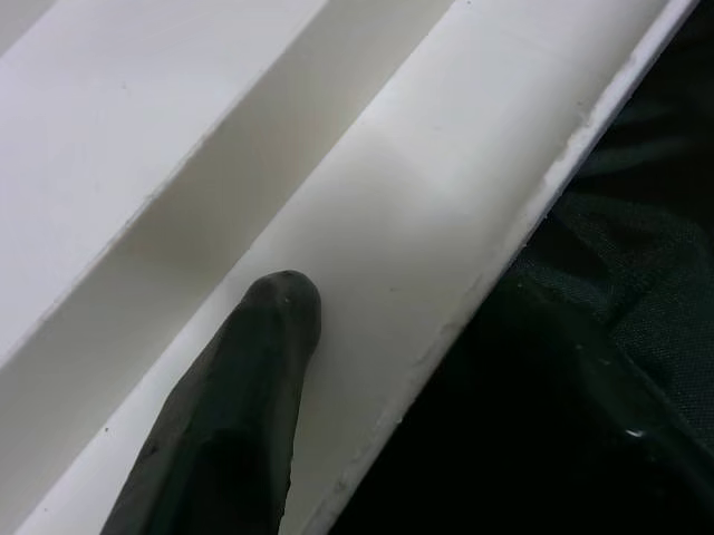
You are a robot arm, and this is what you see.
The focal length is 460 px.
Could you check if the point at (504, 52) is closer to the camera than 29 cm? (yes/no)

Yes.

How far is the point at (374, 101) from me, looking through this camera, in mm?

128 mm.

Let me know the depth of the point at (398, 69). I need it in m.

0.130 m.

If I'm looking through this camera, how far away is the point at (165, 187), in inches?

3.1 in.

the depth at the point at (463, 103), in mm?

124 mm.

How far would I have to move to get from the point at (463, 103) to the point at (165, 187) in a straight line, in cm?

8.3 cm.

